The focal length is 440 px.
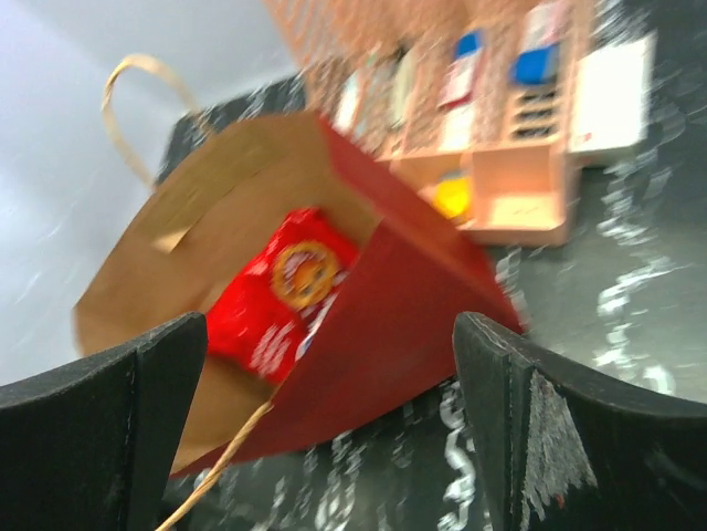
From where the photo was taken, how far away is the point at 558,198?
39.3 cm

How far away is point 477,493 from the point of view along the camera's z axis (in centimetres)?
39.2

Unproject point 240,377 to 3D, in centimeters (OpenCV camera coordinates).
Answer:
(-13.1, 12.4, 49.9)

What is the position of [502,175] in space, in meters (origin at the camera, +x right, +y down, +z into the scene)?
(0.151, -0.097, 0.444)

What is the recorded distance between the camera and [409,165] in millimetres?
472

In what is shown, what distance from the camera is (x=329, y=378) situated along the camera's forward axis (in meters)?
0.28

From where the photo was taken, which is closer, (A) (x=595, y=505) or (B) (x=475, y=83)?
(A) (x=595, y=505)

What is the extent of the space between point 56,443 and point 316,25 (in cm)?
62.6

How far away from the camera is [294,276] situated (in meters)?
0.42

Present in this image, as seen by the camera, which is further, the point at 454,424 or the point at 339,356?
the point at 454,424

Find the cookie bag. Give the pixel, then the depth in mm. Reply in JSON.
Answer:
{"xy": [282, 288], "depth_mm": 425}

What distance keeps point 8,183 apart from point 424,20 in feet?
2.43

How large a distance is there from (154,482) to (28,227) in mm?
855

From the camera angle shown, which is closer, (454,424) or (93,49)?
(454,424)

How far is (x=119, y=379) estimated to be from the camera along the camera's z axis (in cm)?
9.5

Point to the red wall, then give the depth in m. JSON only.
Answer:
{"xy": [409, 332], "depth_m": 0.294}

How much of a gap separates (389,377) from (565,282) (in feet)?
0.67

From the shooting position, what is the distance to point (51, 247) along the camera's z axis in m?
0.80

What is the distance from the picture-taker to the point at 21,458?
0.07 metres
